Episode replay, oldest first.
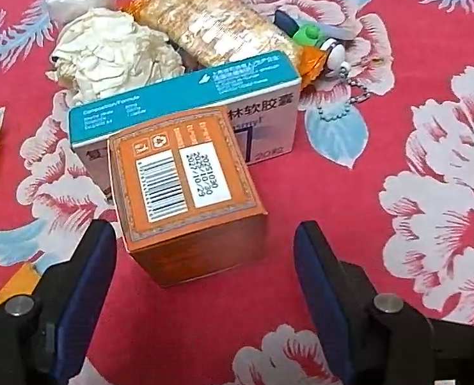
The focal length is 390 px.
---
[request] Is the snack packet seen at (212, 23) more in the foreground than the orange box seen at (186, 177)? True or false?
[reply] false
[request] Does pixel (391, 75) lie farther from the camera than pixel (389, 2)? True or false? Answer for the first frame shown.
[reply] false
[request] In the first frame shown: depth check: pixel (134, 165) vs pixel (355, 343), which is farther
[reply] Of the two, pixel (134, 165) and pixel (355, 343), the farther is pixel (134, 165).
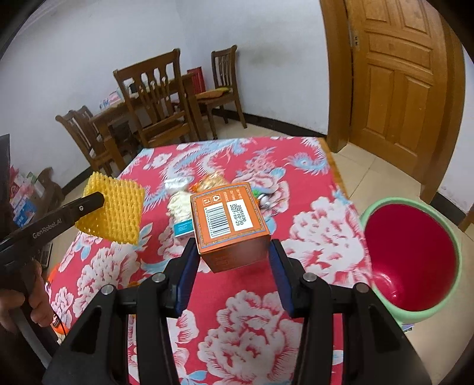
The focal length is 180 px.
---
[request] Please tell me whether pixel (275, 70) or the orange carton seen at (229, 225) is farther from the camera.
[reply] Of pixel (275, 70) and the orange carton seen at (229, 225), the camera is farther from pixel (275, 70).
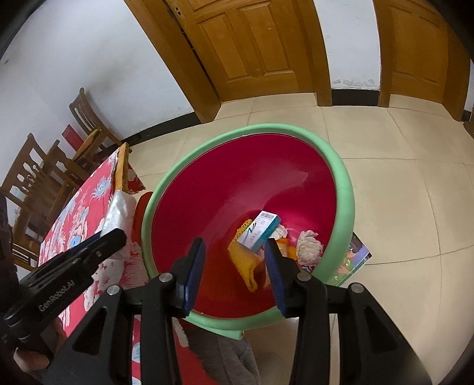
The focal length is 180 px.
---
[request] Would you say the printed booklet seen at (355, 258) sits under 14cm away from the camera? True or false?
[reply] false
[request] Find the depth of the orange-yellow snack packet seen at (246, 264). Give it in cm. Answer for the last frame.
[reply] In camera coordinates, the orange-yellow snack packet seen at (246, 264) has a depth of 32.0cm.
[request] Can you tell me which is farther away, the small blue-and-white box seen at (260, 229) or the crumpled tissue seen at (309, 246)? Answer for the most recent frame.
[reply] Of the small blue-and-white box seen at (260, 229) and the crumpled tissue seen at (309, 246), the one farther from the camera is the small blue-and-white box.
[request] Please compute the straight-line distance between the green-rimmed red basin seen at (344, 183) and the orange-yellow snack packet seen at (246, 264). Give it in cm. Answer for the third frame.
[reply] The direct distance between the green-rimmed red basin seen at (344, 183) and the orange-yellow snack packet seen at (246, 264) works out to 24.8cm.
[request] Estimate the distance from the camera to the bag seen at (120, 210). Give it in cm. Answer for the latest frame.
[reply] The camera is separated from the bag seen at (120, 210) by 16.0cm.
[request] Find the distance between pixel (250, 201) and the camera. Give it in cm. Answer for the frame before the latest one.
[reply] Along the camera's viewing axis, pixel (250, 201) is 11.7cm out.
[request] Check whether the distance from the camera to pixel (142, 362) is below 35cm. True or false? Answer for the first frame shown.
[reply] true
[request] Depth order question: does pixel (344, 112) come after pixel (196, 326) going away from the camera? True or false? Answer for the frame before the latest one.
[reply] true
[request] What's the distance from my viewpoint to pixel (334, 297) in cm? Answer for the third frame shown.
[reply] Looking through the camera, pixel (334, 297) is about 6.5cm away.
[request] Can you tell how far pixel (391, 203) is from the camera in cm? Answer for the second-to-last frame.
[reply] Pixel (391, 203) sits 26.2cm from the camera.
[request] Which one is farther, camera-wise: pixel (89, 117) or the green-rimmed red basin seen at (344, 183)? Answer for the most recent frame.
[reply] Out of pixel (89, 117) and the green-rimmed red basin seen at (344, 183), the one further from the camera is pixel (89, 117).
